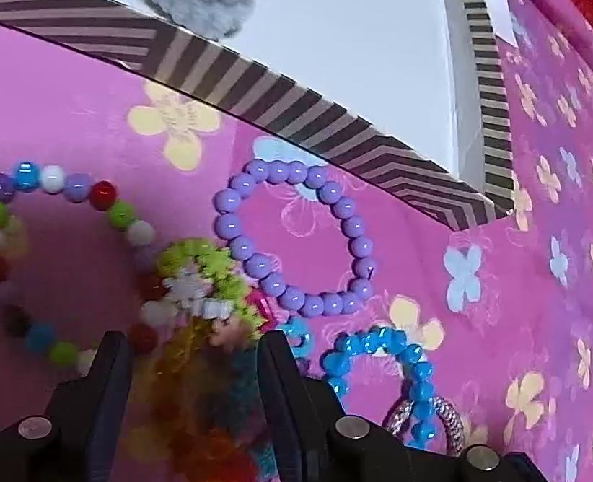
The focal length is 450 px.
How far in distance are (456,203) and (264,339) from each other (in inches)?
5.14

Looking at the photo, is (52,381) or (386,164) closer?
(52,381)

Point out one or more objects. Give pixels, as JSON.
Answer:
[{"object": "many-coloured bead ring", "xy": [60, 265]}, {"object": "purple bead bracelet", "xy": [294, 240]}]

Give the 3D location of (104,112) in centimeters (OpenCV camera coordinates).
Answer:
(-7.0, -4.9, 14.9)

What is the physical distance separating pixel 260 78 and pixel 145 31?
0.043 m

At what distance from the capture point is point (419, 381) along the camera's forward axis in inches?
7.58

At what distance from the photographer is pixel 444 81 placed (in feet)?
0.879

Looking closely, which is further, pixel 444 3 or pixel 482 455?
pixel 444 3

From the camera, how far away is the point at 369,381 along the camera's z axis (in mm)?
186

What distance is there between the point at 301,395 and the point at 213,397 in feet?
0.221

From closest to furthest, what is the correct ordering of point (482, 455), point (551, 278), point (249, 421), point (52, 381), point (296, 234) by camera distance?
point (482, 455) < point (52, 381) < point (249, 421) < point (296, 234) < point (551, 278)

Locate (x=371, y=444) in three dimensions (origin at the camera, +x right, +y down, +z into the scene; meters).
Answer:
(0.015, 0.037, 0.076)

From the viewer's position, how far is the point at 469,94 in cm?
25.7

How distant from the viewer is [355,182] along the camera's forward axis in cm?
20.4

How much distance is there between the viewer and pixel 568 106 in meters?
0.416

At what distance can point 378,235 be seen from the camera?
0.672 ft

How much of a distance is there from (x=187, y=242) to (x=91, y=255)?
0.110 ft

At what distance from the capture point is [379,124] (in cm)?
22.2
